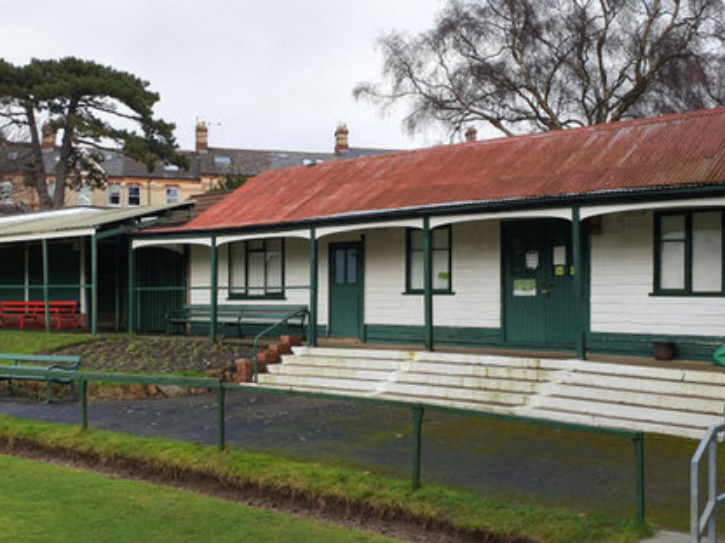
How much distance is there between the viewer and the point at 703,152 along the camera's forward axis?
1280 cm

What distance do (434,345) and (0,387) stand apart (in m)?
8.52

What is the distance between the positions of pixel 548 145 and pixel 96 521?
39.5 ft

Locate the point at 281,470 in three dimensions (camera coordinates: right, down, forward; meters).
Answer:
(-0.80, 1.97, 8.02)

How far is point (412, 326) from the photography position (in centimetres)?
1651

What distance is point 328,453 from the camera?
9.12 m

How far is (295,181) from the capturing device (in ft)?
69.0

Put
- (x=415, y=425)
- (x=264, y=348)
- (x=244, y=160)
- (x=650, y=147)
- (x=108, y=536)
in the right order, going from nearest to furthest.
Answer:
(x=108, y=536)
(x=415, y=425)
(x=650, y=147)
(x=264, y=348)
(x=244, y=160)

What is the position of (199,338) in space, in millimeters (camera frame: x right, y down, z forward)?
(-3719, 1531, 18531)

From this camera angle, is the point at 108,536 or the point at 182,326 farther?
the point at 182,326

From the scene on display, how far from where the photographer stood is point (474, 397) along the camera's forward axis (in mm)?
12570

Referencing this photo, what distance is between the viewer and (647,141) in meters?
14.2

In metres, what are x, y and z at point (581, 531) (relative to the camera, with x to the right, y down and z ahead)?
(1.60, 1.91, 5.97)

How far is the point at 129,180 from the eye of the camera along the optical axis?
5777 centimetres

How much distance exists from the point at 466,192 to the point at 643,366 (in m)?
4.77

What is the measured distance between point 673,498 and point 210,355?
35.8 feet

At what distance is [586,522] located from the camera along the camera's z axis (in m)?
6.15

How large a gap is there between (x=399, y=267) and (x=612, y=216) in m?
4.70

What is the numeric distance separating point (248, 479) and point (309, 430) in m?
2.51

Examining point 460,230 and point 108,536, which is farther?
point 460,230

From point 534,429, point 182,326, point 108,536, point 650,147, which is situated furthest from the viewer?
point 182,326

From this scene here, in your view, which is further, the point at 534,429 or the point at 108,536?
the point at 534,429

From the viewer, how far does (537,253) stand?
14.7 metres
